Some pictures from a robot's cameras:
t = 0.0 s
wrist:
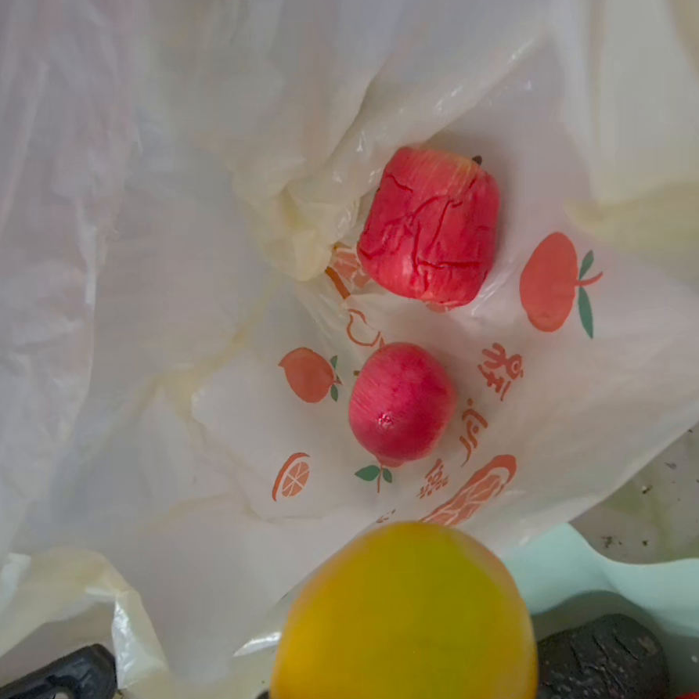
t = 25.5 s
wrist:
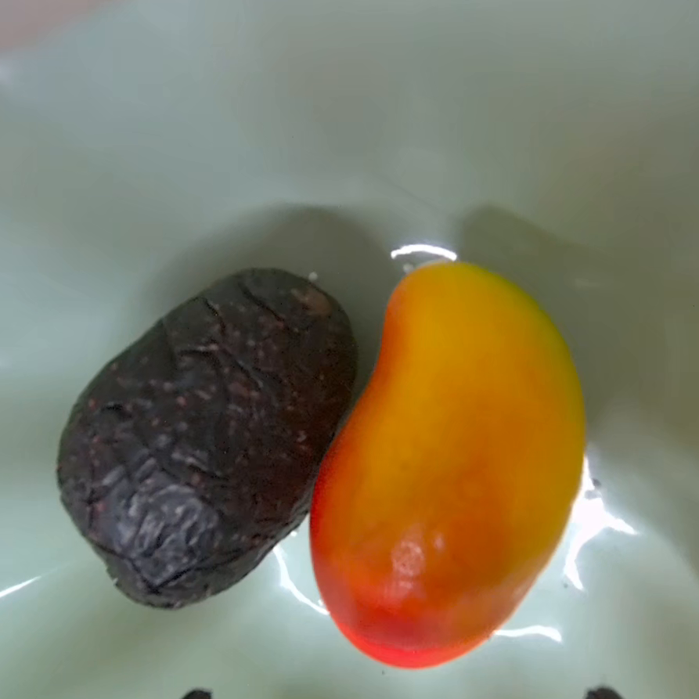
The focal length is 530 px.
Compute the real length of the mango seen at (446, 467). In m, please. around 0.074 m
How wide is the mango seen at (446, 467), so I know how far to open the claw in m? around 0.047 m
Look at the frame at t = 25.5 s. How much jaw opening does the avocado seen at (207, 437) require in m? around 0.070 m
